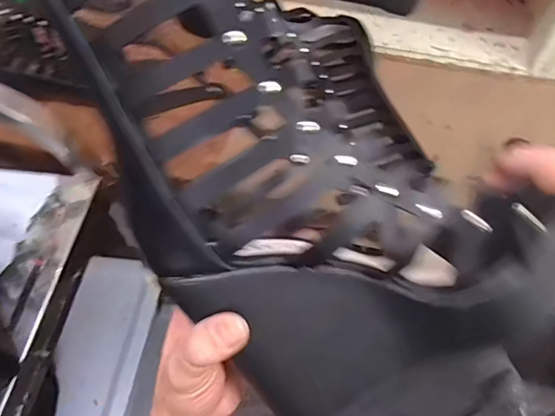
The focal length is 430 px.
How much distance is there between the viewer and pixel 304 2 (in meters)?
0.762

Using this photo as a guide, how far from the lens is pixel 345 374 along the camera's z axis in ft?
0.930

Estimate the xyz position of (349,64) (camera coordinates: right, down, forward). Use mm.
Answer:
(102, -200, 581)

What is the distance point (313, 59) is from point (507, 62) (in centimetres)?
30.9

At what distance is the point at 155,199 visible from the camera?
0.231m

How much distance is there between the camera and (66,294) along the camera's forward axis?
499mm

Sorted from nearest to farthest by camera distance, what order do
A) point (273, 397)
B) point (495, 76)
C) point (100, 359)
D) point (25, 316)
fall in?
point (273, 397) → point (25, 316) → point (495, 76) → point (100, 359)

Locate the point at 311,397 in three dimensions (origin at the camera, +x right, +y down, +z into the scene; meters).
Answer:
(0.023, 0.124, 0.285)

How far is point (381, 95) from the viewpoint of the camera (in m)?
0.574

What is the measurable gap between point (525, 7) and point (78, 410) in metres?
0.947

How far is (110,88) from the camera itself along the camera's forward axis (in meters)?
0.225

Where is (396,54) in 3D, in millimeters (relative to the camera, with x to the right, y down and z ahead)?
(188, -241, 649)

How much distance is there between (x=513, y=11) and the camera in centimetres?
67.6

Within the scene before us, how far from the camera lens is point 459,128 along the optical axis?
58.1 centimetres

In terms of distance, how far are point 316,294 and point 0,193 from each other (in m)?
0.460

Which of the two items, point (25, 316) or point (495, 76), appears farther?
point (495, 76)

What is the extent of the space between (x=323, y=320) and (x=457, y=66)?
1.742ft

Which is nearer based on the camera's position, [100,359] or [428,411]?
[428,411]

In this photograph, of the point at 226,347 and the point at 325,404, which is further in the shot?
the point at 325,404

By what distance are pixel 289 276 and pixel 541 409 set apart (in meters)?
1.016

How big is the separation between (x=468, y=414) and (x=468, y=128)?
1.203ft

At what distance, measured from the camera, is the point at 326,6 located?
2.448 ft

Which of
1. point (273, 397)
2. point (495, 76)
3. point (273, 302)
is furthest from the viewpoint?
point (495, 76)
